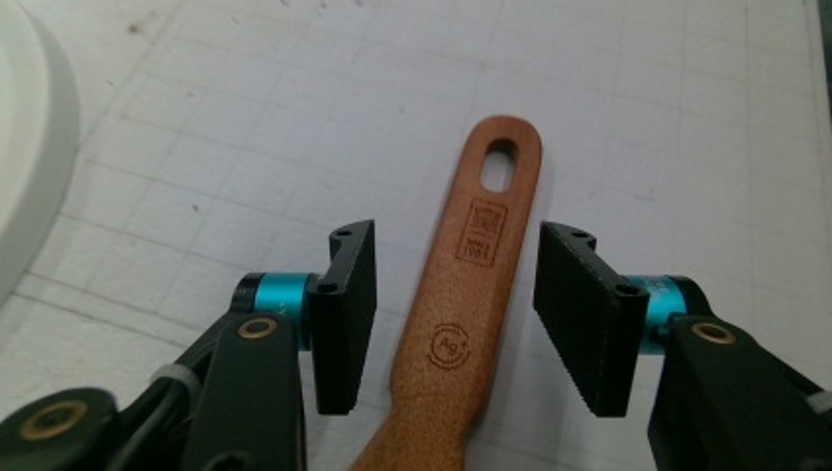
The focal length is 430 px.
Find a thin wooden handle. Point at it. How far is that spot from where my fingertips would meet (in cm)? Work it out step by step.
Where the fingertips would meet: pixel (452, 263), depth: about 11.4 cm
Thin wooden handle: pixel (446, 356), depth: about 11.1 cm
Ahead = object depth - fingertip depth = 11.1 - 11.4 = -0.3 cm
Right of the fingertips: about -0.2 cm
Down from the fingertips: about 2.4 cm
Distance = sqrt(ahead^2 + right^2 + down^2) = sqrt((-0.3)^2 + (-0.2)^2 + 2.4^2) = 2.4 cm
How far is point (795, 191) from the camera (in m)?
0.140
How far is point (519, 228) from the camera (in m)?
0.126
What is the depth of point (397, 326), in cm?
12.2
